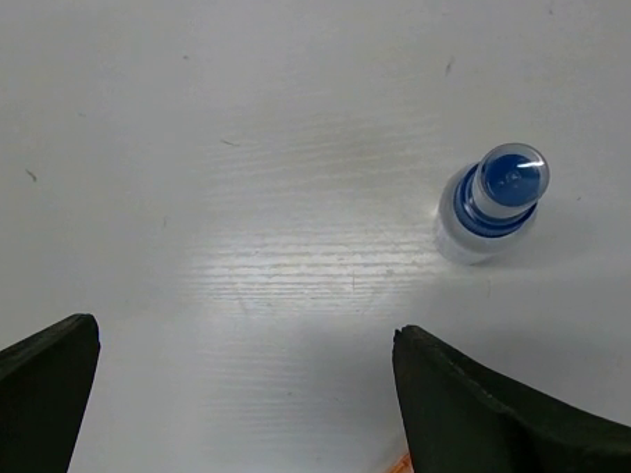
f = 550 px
Q1. In this image, how far are the gripper's fingertips from the small white blue-capped bottle? Give it in centimeters.
A1. approximately 7.3 centimetres

